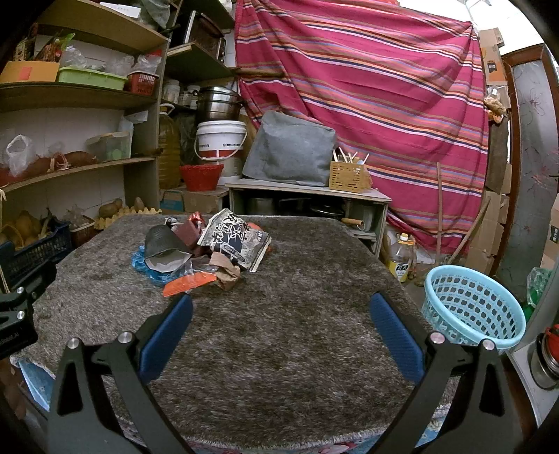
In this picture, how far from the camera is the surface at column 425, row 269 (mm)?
1314 mm.

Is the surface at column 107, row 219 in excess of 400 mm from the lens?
Yep.

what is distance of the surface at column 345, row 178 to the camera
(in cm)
96.9 cm.

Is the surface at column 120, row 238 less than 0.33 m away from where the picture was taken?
Nope.

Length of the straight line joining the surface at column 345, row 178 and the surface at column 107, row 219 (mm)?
1158 mm.

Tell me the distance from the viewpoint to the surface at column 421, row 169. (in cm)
119.4 cm.

